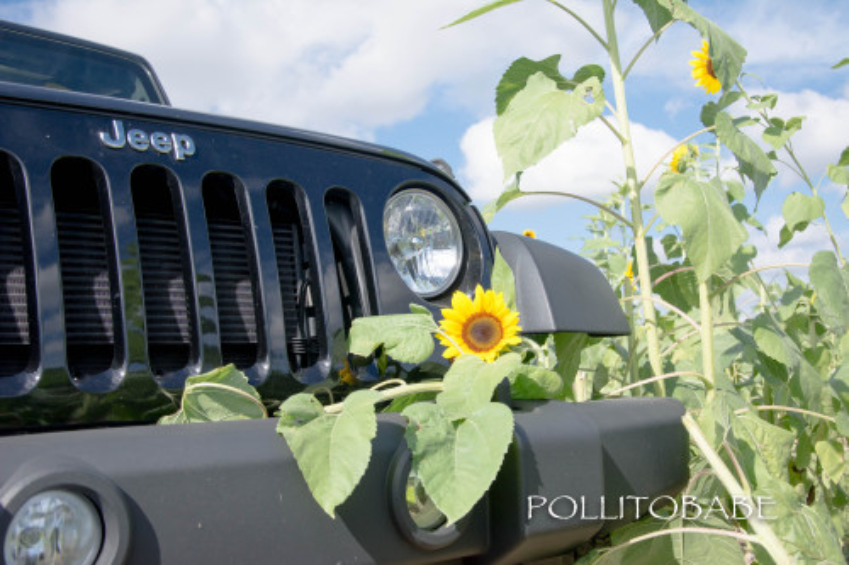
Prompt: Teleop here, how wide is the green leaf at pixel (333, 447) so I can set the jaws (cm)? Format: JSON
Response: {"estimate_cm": 12}

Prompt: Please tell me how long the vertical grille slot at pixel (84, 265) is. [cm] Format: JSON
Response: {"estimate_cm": 31}

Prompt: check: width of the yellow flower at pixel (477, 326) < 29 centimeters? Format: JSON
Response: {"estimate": true}

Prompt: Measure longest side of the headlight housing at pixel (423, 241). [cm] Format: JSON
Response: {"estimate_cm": 18}

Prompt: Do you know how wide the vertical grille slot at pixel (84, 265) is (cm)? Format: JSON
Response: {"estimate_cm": 7}

